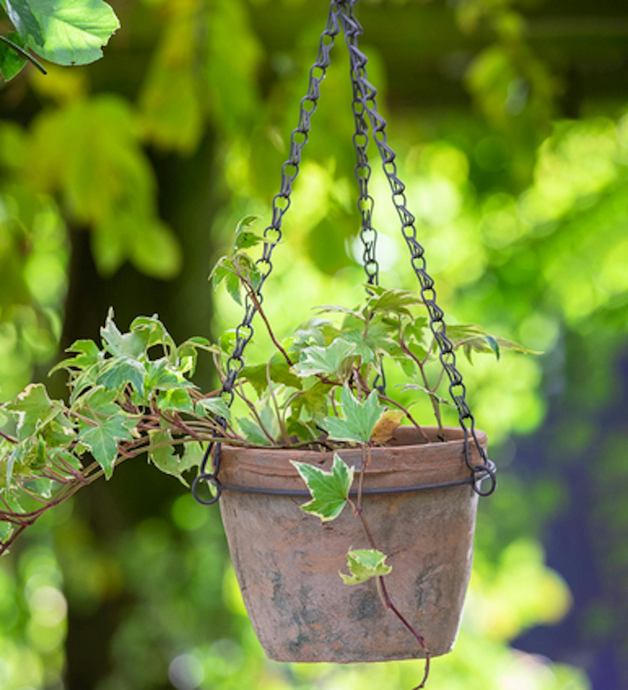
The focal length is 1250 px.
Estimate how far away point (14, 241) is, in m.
1.48
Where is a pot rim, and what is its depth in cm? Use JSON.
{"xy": [383, 447], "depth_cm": 90.5}
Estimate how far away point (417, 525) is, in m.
0.93
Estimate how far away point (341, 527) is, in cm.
92.0
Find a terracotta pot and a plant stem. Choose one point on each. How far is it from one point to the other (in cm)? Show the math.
Terracotta pot: at (319, 551), depth ≈ 92.9 cm
Plant stem: at (425, 380), depth ≈ 99.7 cm
Gap in the image plane ≈ 15.1 cm
Depth gap = 99.7 − 92.9 = 6.8 cm
Straight-line distance = √(gap in the image plane² + depth gap²) = √(15.1² + 6.8²) = 16.6 cm
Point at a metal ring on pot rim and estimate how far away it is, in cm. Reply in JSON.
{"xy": [306, 493], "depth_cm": 91.4}
